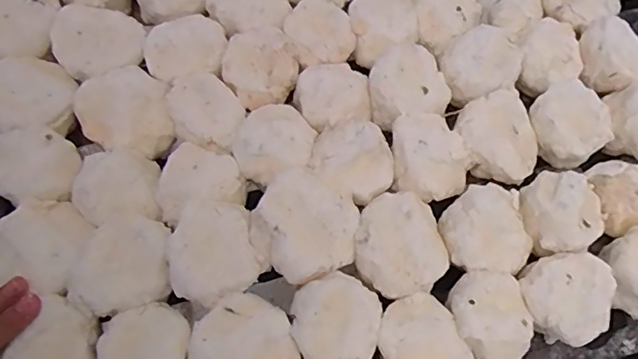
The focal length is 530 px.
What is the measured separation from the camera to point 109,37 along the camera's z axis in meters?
0.462

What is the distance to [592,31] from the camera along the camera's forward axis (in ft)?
1.682

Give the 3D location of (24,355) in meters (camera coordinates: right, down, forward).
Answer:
(-0.196, 0.117, 0.350)

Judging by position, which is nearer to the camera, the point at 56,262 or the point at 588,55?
the point at 56,262

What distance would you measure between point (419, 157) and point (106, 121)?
267 millimetres

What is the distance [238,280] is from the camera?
1.264 ft

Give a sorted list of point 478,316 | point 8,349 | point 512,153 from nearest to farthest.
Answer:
point 8,349, point 478,316, point 512,153

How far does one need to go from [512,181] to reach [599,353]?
0.537 ft

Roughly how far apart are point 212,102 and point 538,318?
0.320m

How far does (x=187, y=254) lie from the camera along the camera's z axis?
15.02 inches

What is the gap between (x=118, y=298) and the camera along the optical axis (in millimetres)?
369

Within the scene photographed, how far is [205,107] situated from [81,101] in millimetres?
104

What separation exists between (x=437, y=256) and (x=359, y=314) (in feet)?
0.268

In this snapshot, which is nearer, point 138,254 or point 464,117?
point 138,254

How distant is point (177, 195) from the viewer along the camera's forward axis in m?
0.411

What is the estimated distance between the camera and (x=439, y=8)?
1.704 feet

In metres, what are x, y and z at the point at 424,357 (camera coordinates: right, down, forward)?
(0.077, 0.131, 0.384)

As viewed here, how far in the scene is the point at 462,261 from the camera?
0.428 m

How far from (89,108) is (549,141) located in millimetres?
408

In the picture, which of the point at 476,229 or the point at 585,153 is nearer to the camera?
the point at 476,229

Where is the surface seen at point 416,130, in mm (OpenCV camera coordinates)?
(86, -43, 459)

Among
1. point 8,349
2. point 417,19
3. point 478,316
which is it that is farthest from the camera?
point 417,19

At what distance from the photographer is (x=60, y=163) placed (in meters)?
0.408
